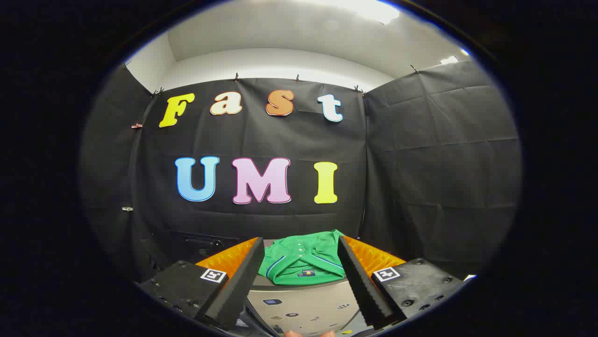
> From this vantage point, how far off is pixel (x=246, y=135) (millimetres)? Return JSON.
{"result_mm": 890}
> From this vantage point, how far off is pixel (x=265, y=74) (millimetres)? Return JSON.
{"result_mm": 1043}
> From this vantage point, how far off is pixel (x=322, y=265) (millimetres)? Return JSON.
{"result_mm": 282}
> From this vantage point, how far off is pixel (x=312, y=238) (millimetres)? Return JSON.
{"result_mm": 465}
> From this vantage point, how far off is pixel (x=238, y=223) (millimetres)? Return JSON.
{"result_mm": 805}
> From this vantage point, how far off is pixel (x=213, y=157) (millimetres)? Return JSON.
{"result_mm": 819}
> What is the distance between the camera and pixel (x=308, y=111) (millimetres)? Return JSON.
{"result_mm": 1023}
